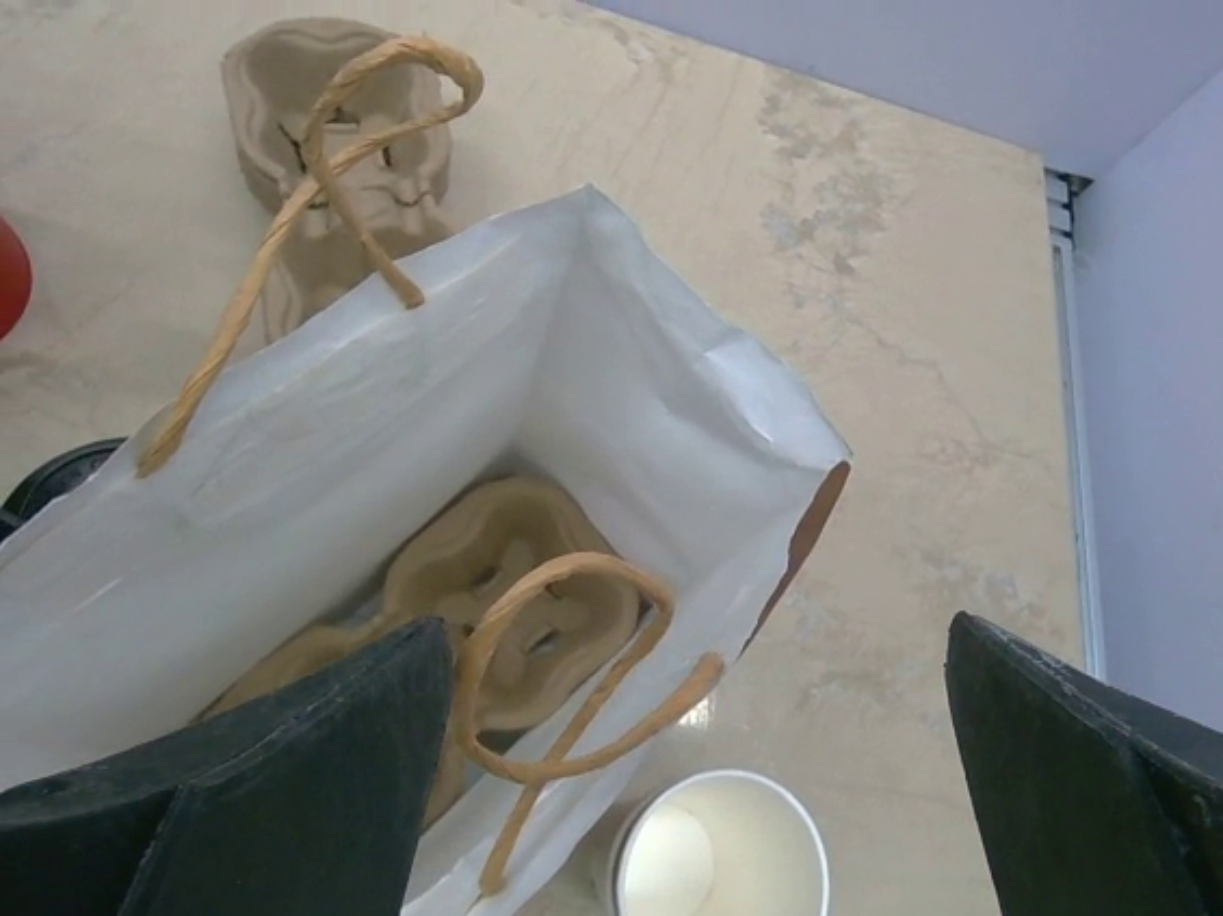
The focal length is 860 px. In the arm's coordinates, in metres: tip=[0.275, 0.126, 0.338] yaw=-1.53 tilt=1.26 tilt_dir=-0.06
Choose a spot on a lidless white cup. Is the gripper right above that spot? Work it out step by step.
Lidless white cup: pixel (715, 888)
Going straight down, the gripper lands at: (526, 782)
Error right in the picture ≈ 0.095 m
Error up in the picture ≈ -0.051 m
Picture right, in the arm's axes = (cos(yaw), sin(yaw)) = (cos(-1.53), sin(-1.53)) = (0.041, -0.999)
Picture up, in the arm's axes = (-sin(yaw), cos(yaw)) = (0.999, 0.041)
Move = error right × picture right + error up × picture up = 0.095 × (0.041, -0.999) + (-0.051) × (0.999, 0.041) = (-0.047, -0.097) m
Target = tip + move = (0.275, 0.126) + (-0.047, -0.097) = (0.228, 0.029) m
Distance to move = √((-0.047)² + (-0.097)²) = 0.108 m
Lined up (within 0.02 m)? 0.108 ≥ 0.02, so no
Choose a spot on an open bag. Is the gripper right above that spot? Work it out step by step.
Open bag: pixel (540, 369)
Going straight down, the gripper lands at: (526, 782)
Error right in the picture ≈ -0.020 m
Error up in the picture ≈ 0.147 m
Picture right, in the arm's axes = (cos(yaw), sin(yaw)) = (cos(-1.53), sin(-1.53)) = (0.041, -0.999)
Picture up, in the arm's axes = (-sin(yaw), cos(yaw)) = (0.999, 0.041)
Move = error right × picture right + error up × picture up = -0.020 × (0.041, -0.999) + 0.147 × (0.999, 0.041) = (0.146, 0.026) m
Target = tip + move = (0.275, 0.126) + (0.146, 0.026) = (0.421, 0.152) m
Distance to move = √(0.146² + 0.026²) = 0.148 m
Lined up (within 0.02 m)? 0.148 ≥ 0.02, so no
